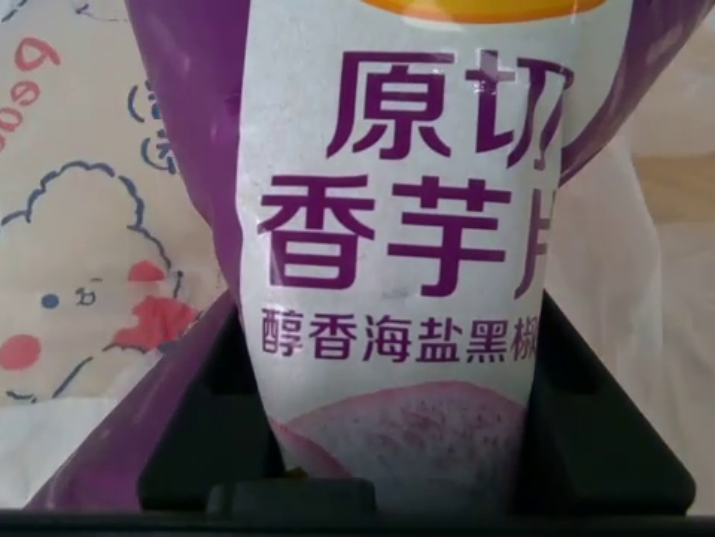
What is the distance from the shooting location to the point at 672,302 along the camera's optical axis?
0.180 metres

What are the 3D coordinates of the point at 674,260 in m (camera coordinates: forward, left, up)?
(0.187, -0.121, 0.003)

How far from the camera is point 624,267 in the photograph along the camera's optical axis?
186 millimetres

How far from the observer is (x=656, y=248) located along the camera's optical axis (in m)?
0.188

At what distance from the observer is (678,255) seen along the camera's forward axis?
18.9cm

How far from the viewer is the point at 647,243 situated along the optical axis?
18.8 cm

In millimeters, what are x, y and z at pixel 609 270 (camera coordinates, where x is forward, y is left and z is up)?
(187, -96, -1)

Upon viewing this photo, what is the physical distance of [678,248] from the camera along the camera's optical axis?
19.1 cm

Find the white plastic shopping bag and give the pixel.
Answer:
(9, 240)

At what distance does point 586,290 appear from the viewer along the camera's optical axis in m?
0.186

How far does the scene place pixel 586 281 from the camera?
18.7 cm
